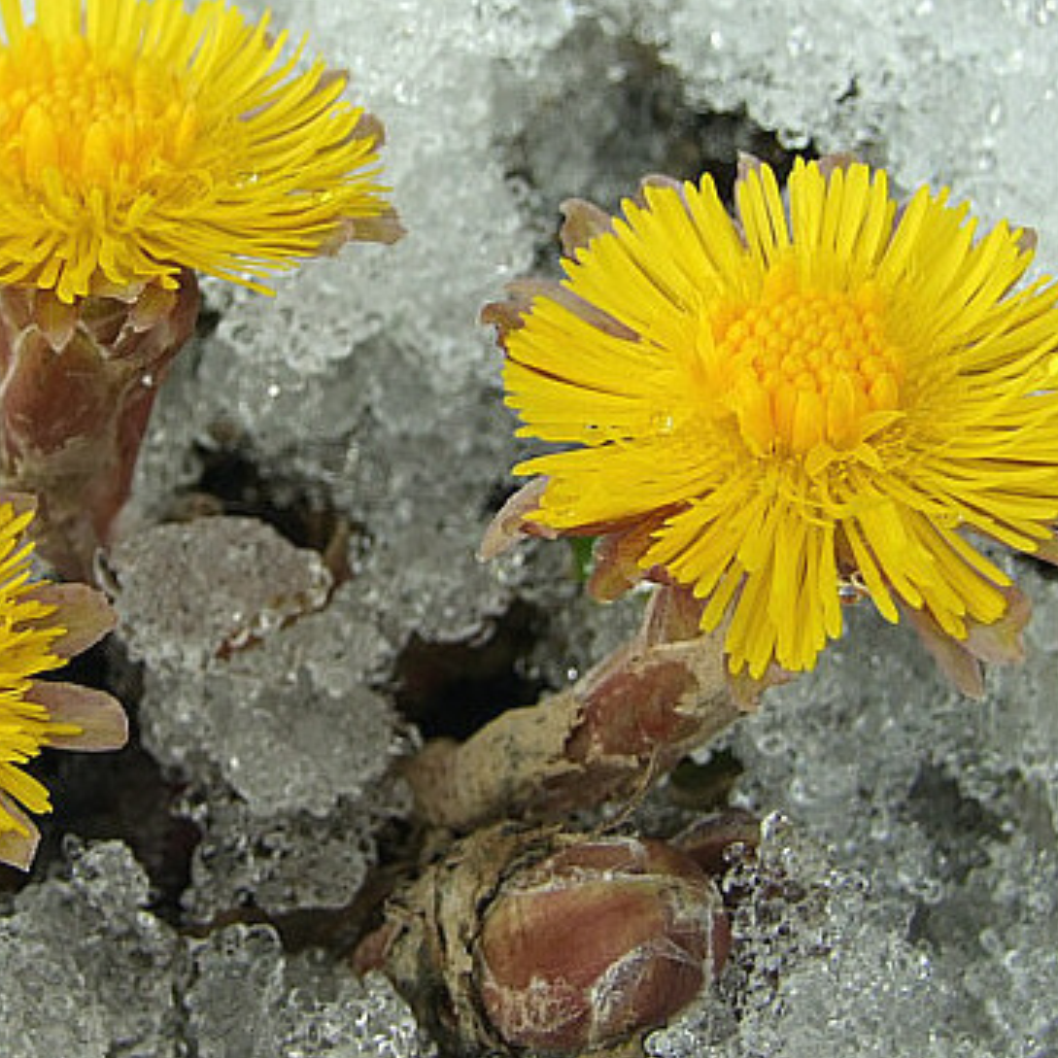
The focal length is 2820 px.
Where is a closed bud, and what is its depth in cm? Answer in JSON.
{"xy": [552, 939], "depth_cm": 13.0}
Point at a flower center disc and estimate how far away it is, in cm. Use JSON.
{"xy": [802, 368], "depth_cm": 12.1}
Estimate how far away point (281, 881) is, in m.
0.149
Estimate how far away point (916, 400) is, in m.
0.124
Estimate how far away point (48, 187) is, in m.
0.127
